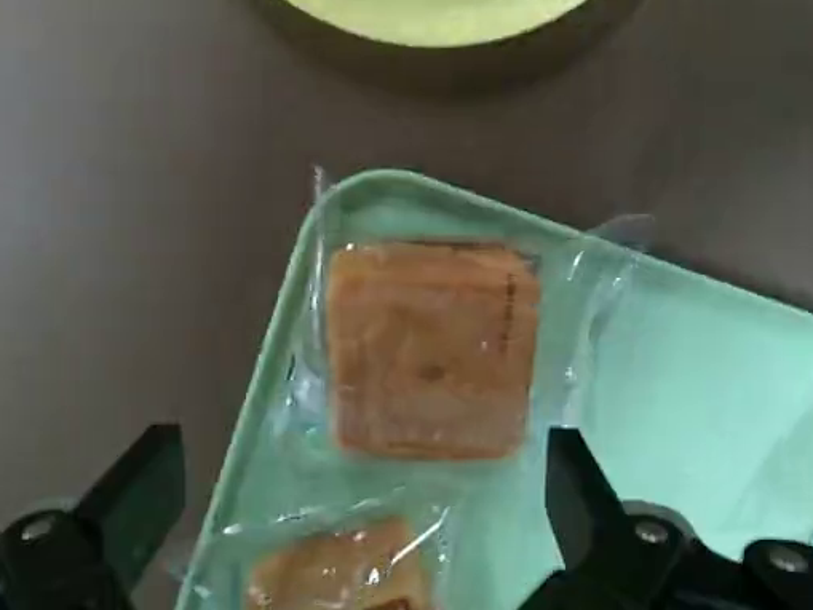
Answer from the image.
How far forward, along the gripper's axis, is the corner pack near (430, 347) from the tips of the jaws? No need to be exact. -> It's 2 in.
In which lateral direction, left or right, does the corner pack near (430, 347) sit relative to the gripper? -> For the corner pack near (430, 347), it's right.
